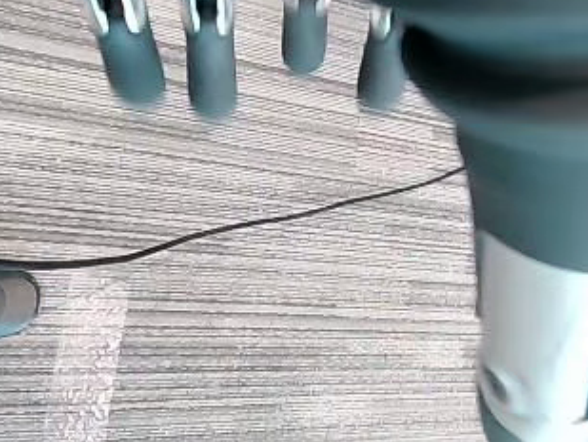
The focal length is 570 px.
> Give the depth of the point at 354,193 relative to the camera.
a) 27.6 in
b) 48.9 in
a
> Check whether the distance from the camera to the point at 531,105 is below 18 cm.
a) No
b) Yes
b
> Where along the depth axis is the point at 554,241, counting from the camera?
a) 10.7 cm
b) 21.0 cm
a
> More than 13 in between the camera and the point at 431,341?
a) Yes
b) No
a
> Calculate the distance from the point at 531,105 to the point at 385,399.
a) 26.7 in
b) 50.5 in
a
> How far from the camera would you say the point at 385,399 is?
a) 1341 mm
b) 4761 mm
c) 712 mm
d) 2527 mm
c
